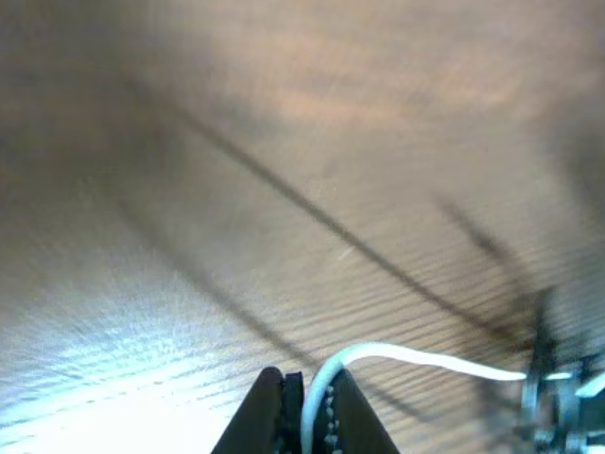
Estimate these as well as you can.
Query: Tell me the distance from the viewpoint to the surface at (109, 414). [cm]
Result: about 14.4 centimetres
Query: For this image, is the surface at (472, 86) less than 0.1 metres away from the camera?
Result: no
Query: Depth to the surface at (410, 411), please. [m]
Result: about 0.200 metres
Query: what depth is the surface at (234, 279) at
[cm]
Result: about 16.3 centimetres
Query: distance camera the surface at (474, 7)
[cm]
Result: about 21.6 centimetres
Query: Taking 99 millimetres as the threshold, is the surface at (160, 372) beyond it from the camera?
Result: yes
